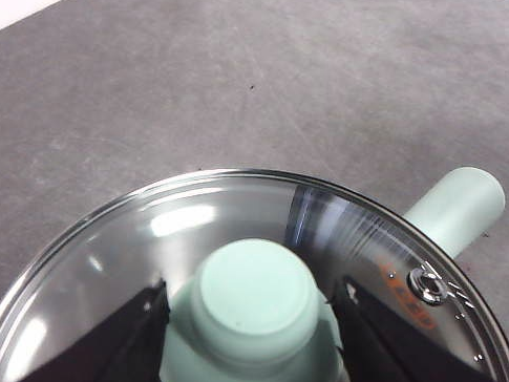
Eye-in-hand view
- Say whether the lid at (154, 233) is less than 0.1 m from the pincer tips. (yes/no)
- yes
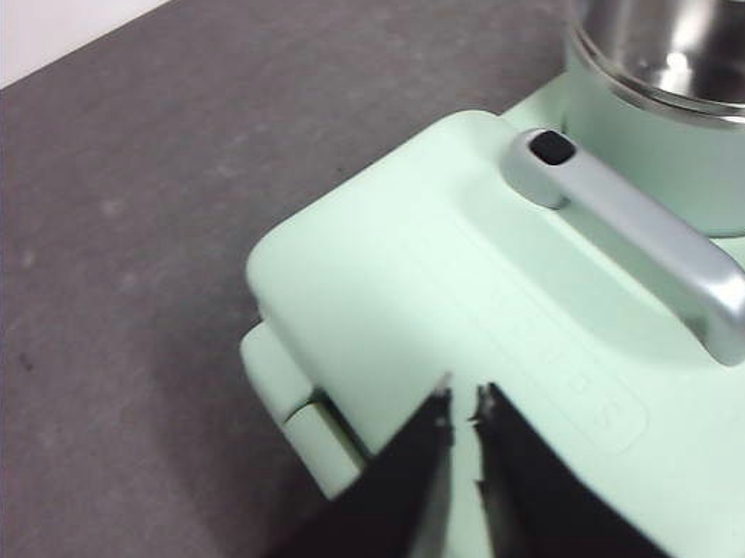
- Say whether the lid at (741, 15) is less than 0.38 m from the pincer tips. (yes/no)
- yes
